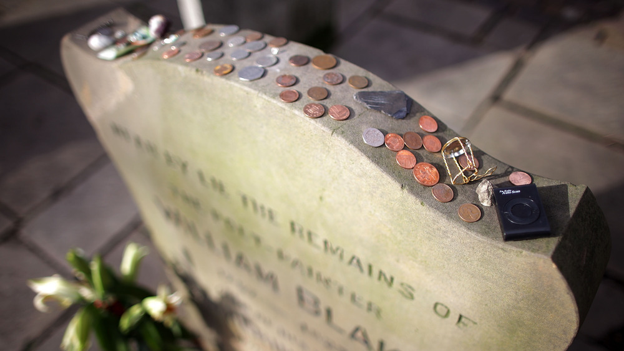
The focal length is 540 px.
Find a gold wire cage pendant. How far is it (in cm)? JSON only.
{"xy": [470, 164], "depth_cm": 50.4}
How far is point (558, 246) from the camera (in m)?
0.455
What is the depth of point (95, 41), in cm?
65.2
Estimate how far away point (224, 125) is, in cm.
58.5
